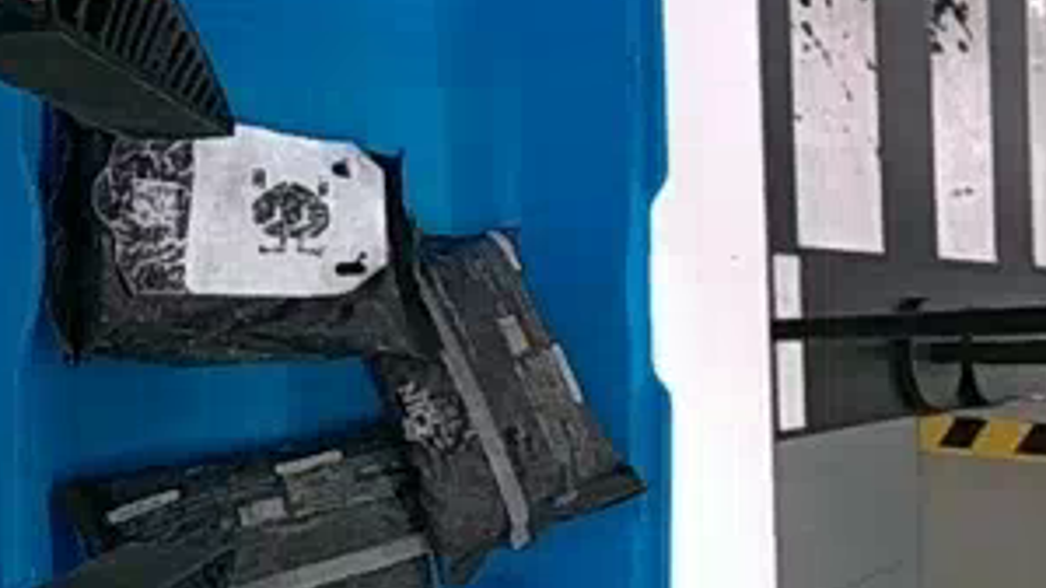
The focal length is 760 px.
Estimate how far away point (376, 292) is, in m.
0.26
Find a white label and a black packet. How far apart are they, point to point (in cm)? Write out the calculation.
White label: at (288, 229), depth ≈ 25.2 cm
Black packet: at (523, 467), depth ≈ 28.2 cm
Gap across the image ≈ 11.5 cm
Depth gap = 28.2 - 25.2 = 3.0 cm
Total distance = sqrt(gap across the image^2 + depth gap^2) = sqrt(11.5^2 + 3.0^2) = 11.9 cm
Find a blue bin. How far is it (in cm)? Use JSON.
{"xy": [449, 40], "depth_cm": 33.6}
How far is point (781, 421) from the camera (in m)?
1.74
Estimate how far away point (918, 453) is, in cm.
208.6
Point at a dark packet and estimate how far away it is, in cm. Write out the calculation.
Location: (229, 243)
Edges: (226, 361), (246, 127)
Span in pixels = sqrt((246 - 226)^2 + (361 - 127)^2) = 235 px
True span ≈ 7.7 cm
Depth = focal length * true span / span in pixels = 760 * 7.7 / 235 = 24.9 cm
